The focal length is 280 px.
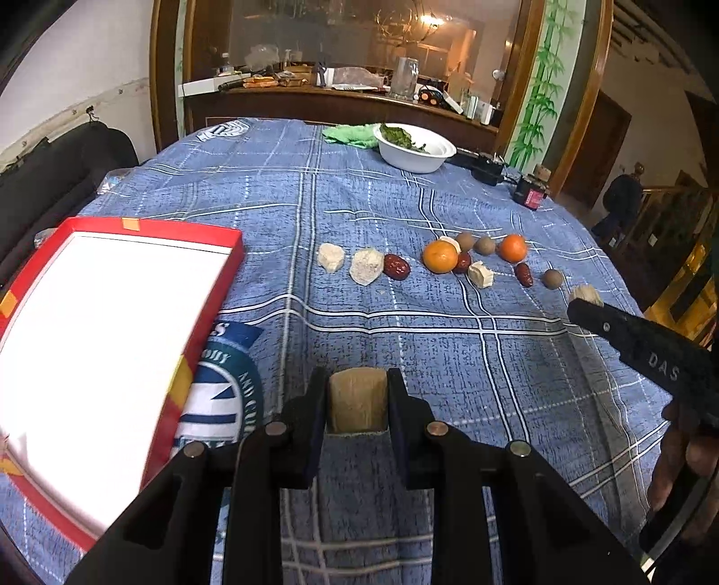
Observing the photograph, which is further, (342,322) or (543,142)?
(543,142)

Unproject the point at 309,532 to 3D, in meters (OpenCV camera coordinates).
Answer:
(-0.022, 0.106, 0.095)

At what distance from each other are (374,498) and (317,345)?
0.101 m

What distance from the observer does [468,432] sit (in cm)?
14.9

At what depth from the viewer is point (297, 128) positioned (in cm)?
50.1

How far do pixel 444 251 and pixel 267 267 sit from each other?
151 mm

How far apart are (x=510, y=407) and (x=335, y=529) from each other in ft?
0.454

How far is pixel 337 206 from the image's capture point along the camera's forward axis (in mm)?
294

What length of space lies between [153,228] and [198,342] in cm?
14.1

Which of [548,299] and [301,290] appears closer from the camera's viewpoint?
[301,290]

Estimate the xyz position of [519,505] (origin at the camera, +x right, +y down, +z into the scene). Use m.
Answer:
(0.039, 0.048, 0.045)

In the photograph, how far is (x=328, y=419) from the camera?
10.4 centimetres

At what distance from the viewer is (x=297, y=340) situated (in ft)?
0.534

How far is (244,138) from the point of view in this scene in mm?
443

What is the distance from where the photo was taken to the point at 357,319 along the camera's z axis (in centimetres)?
19.6

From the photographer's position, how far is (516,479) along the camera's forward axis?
52 mm

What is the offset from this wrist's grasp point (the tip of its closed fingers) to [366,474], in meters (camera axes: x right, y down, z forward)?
(0.005, 0.054, -0.004)

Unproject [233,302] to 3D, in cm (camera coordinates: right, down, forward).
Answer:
(-9.1, -0.1, 19.1)

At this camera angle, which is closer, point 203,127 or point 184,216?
point 184,216

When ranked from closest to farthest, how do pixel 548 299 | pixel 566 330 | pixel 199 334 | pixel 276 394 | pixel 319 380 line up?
pixel 319 380, pixel 276 394, pixel 199 334, pixel 566 330, pixel 548 299

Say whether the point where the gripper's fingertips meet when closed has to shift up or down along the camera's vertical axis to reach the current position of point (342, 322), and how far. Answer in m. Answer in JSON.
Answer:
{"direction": "up", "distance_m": 0.022}

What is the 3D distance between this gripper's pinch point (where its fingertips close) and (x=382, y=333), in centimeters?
6.5

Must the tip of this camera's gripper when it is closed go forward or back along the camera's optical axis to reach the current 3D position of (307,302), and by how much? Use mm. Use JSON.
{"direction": "forward", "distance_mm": 65}

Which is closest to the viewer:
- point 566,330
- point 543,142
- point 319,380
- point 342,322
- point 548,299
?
point 319,380

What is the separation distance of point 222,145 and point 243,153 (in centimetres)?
6.8

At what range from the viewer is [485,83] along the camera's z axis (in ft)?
2.200

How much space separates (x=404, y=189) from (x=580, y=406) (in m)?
0.305
